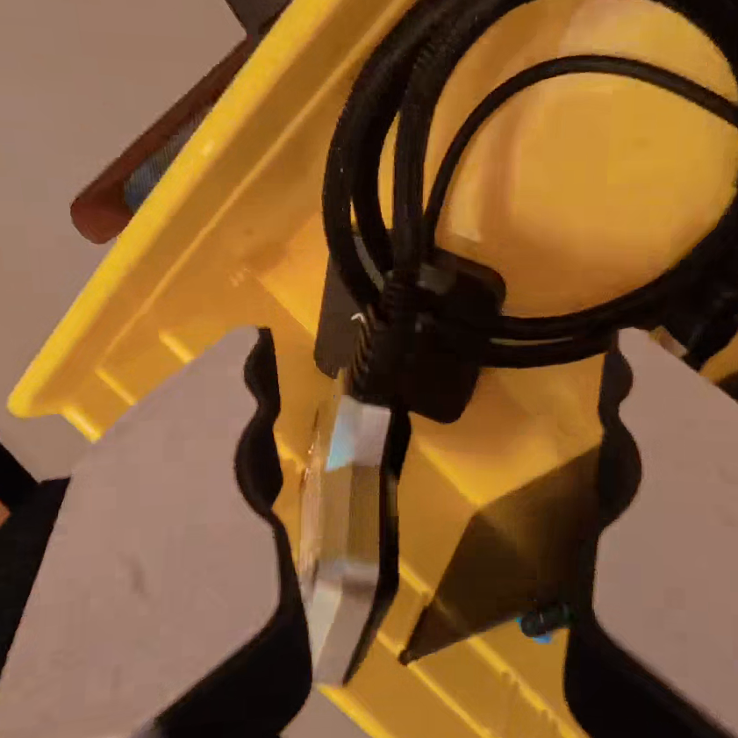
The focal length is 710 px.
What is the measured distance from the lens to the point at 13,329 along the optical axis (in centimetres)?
35.5

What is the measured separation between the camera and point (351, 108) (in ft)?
0.497

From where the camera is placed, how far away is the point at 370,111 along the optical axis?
0.500 ft

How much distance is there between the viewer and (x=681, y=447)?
0.090 m

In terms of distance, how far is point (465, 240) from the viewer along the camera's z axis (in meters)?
0.235

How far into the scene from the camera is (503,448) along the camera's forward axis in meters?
0.271
